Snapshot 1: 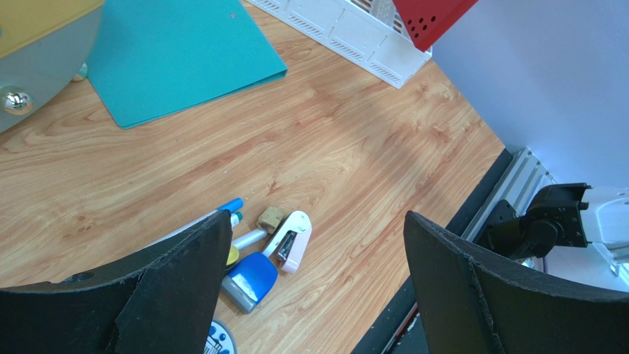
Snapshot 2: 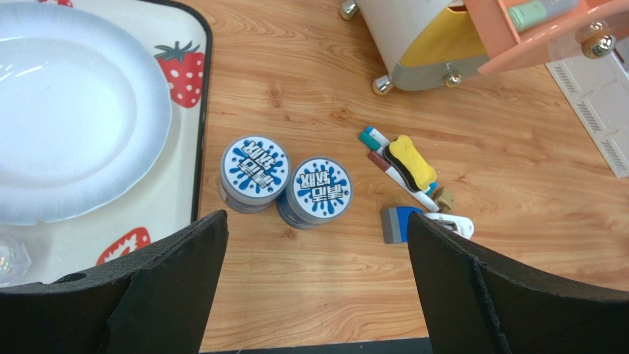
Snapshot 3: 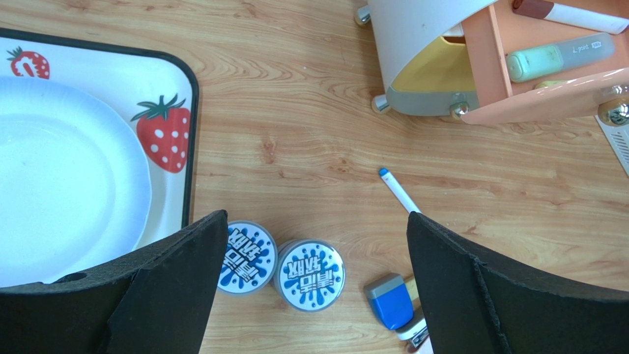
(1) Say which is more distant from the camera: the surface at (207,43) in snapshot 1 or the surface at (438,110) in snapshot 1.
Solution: The surface at (438,110) in snapshot 1
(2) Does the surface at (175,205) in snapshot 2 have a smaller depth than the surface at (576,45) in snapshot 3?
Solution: No
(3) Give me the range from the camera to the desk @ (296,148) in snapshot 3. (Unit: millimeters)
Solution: Approx. 377 mm
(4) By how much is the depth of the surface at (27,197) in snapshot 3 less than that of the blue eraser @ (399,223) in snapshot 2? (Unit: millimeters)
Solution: 92 mm
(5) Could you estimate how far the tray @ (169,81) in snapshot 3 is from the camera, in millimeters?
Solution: Approx. 345 mm
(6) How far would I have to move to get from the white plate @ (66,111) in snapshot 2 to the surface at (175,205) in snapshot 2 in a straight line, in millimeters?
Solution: Approx. 137 mm
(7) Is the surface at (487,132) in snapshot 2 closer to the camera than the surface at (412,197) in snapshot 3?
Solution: No
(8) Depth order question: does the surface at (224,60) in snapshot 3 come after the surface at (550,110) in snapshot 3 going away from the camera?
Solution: Yes
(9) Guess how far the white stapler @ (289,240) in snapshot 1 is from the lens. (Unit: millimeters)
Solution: Approx. 356 mm
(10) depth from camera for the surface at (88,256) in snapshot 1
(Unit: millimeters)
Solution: Approx. 286 mm
